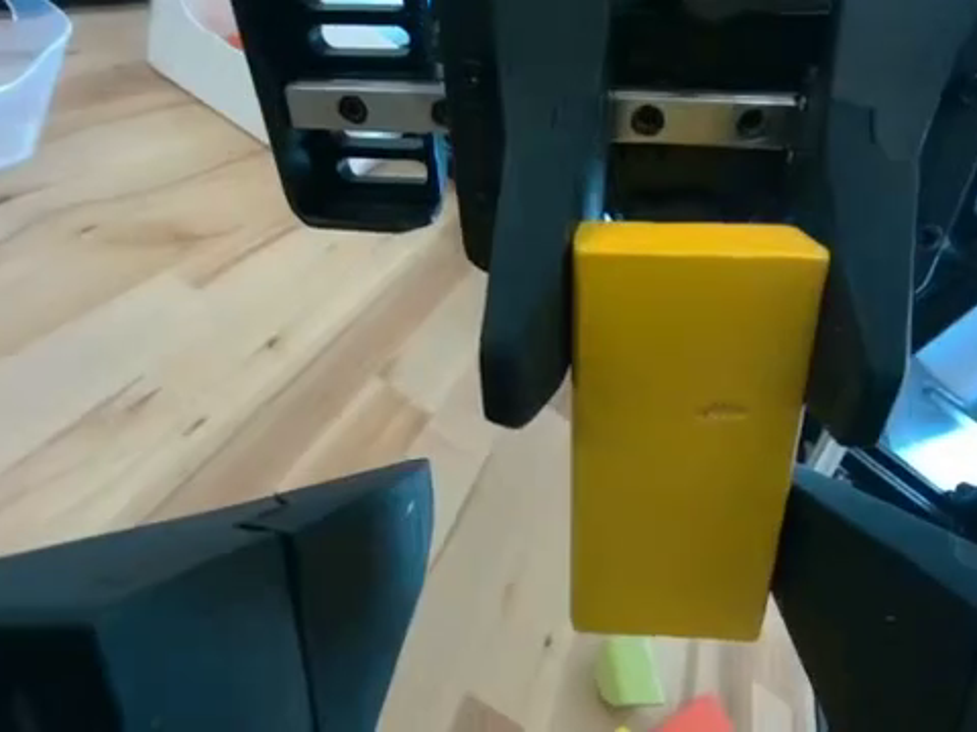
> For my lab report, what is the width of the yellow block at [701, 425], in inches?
Best guess: 1.1 in.
